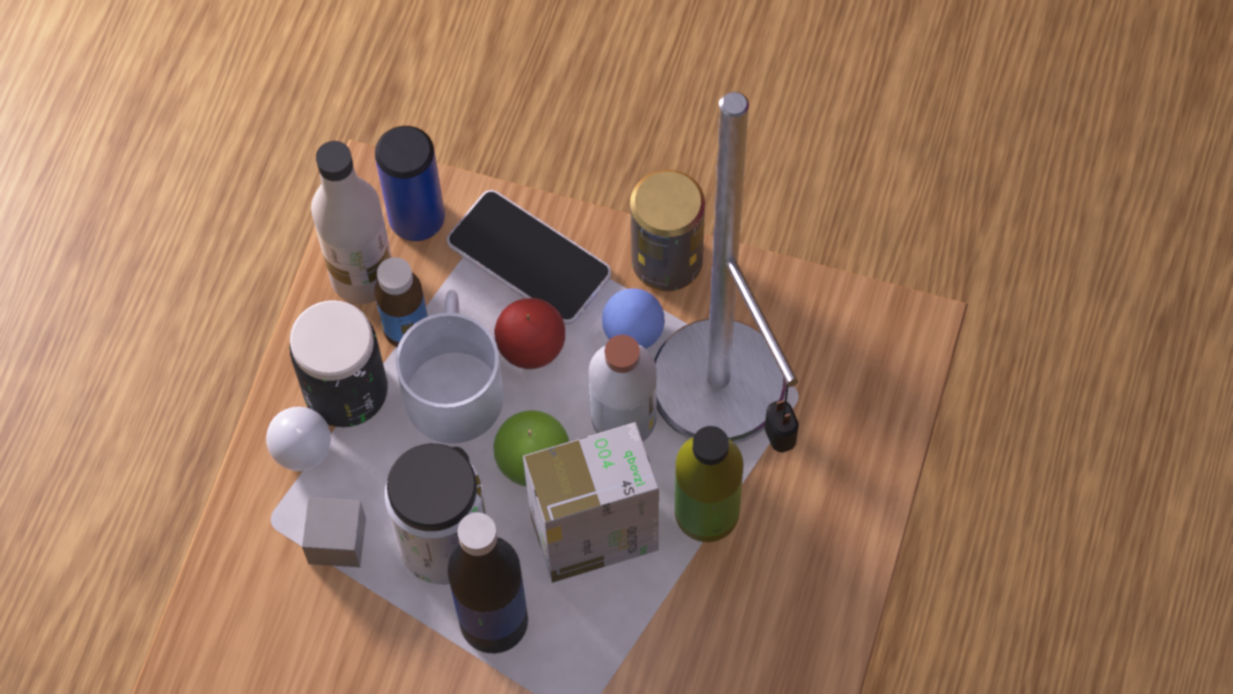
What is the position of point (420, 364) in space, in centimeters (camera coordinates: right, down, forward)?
(-17.7, 1.6, 229.9)

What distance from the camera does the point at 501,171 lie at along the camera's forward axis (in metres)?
3.088

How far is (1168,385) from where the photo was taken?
296.3cm

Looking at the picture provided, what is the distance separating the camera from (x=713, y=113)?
311.7 centimetres

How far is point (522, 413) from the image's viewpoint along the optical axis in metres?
2.231

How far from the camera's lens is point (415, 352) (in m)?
2.270

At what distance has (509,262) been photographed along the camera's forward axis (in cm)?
233.9

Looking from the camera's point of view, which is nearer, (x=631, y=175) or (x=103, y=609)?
(x=103, y=609)

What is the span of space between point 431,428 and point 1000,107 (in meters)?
1.130

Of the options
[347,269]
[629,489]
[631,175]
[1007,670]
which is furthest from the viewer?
[631,175]

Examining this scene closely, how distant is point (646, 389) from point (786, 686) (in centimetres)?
28.1

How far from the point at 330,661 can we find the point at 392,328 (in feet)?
0.993

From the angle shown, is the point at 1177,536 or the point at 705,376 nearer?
the point at 705,376

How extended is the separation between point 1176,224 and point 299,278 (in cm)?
119.4

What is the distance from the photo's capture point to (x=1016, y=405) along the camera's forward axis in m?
2.955

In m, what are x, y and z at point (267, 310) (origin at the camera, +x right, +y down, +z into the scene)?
(-0.414, -0.043, 3.018)

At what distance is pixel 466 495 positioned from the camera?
2100mm

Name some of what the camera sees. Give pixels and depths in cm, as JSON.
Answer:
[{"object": "mug", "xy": [450, 375], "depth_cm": 229.9}, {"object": "bottle", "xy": [487, 586], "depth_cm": 205.6}]
